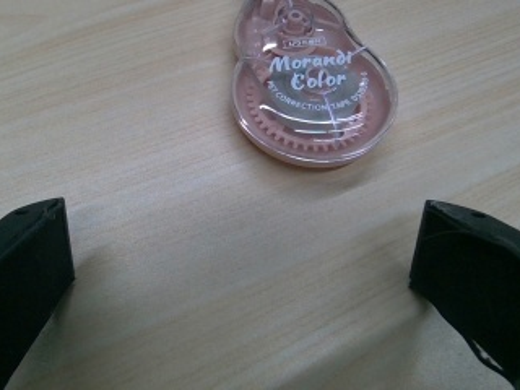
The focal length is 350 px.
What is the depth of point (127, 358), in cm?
8.7
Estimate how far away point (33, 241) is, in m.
0.069
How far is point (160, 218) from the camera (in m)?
0.103
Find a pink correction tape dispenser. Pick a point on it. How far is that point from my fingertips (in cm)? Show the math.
Where the fingertips would meet: pixel (241, 218), depth: about 11.4 cm
Pink correction tape dispenser: pixel (312, 80), depth: about 10.4 cm
Forward = object depth - fingertip depth = 10.4 - 11.4 = -1.0 cm
Right of the fingertips: about 2.0 cm
Down from the fingertips: about -4.1 cm
Total distance = sqrt(forward^2 + right^2 + down^2) = sqrt((-1.0)^2 + 2.0^2 + (-4.1)^2) = 4.7 cm
